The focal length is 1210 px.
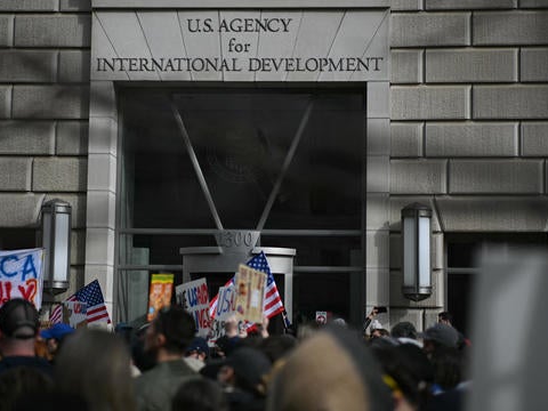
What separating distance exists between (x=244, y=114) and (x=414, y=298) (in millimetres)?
3933

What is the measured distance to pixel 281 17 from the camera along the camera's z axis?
18.3m

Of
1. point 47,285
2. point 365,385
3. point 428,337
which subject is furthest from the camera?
point 47,285

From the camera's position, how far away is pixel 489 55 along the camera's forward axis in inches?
708

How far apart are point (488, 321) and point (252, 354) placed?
2576 mm

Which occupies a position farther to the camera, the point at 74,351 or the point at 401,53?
the point at 401,53

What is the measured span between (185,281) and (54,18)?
450cm

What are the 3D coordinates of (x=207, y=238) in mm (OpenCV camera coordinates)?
(-1028, 501, 18595)

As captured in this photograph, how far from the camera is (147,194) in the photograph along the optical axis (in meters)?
18.8

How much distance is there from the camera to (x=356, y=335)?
16.3ft

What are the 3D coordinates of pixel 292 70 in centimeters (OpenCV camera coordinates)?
(28, -204, 1823)

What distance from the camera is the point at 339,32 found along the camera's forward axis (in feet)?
59.8

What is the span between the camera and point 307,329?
9.08 metres

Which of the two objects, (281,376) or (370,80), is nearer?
(281,376)

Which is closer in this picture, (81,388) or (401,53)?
(81,388)

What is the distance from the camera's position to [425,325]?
17.6 metres

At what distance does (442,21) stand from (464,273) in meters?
3.78

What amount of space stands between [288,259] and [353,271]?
1.00 metres

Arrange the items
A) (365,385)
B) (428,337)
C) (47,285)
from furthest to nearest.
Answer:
(47,285) > (428,337) > (365,385)

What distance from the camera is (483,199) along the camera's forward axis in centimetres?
1780

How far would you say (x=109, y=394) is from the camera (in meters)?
5.38

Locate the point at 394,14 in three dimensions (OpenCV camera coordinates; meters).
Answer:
(1.81, -2.87, 18.19)

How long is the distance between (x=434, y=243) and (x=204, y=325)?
4.99 m
